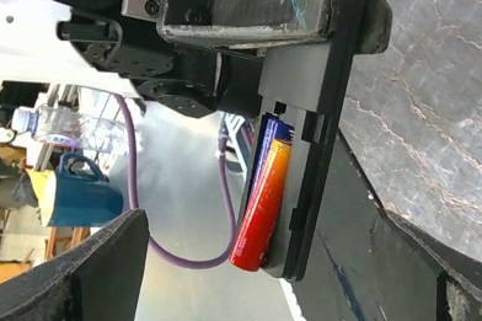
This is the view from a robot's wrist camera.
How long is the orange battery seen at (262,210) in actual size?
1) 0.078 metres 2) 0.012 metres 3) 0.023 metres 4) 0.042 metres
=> 4
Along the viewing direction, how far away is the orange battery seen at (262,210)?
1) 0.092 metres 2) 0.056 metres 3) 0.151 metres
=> 3
